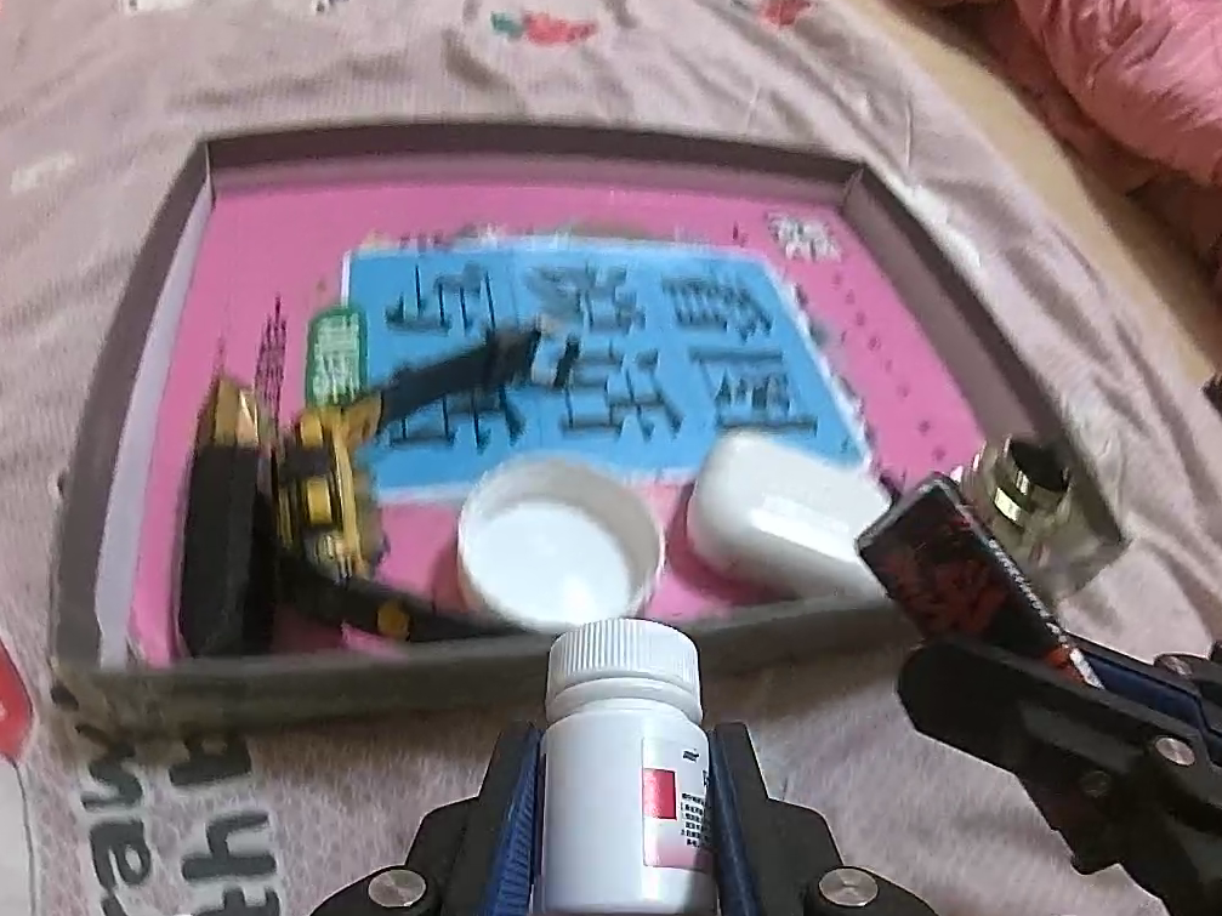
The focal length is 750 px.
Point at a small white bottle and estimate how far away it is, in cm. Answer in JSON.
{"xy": [626, 751], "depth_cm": 10.4}
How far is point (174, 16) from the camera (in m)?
0.326
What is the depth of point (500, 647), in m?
0.149
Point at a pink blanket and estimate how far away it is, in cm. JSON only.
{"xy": [1144, 45], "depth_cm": 46.5}
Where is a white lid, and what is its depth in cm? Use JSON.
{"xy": [619, 648], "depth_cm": 11.6}
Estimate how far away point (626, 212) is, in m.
0.294
